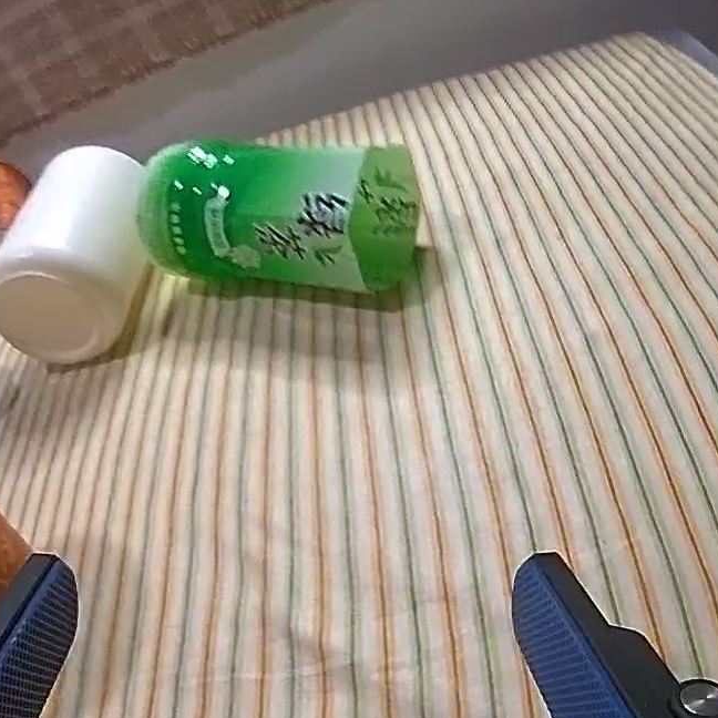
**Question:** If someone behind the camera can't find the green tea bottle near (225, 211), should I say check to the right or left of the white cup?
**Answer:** right

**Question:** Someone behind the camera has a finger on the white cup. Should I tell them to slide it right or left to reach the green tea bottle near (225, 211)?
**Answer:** right

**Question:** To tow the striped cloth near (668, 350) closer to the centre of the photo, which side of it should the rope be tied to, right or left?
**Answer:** left

